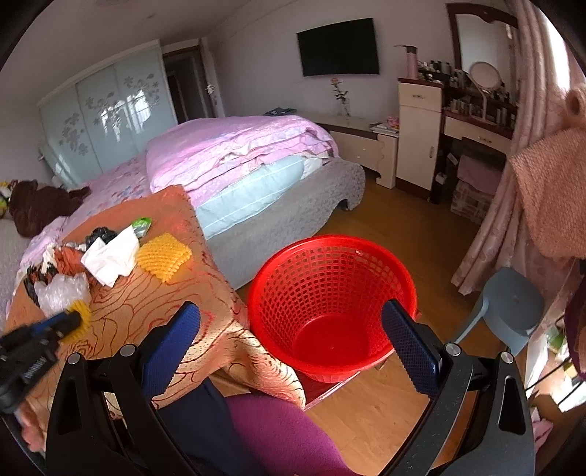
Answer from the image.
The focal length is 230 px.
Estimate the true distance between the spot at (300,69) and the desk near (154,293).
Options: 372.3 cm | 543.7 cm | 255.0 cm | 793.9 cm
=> 255.0 cm
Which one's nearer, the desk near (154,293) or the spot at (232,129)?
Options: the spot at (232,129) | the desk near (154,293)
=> the desk near (154,293)
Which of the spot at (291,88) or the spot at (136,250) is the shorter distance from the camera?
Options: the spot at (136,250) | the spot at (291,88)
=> the spot at (136,250)
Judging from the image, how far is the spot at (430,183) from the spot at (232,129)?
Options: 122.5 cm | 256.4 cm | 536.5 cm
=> 122.5 cm
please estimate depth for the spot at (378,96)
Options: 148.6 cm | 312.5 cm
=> 148.6 cm
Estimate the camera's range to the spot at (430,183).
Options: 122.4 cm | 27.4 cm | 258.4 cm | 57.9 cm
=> 122.4 cm
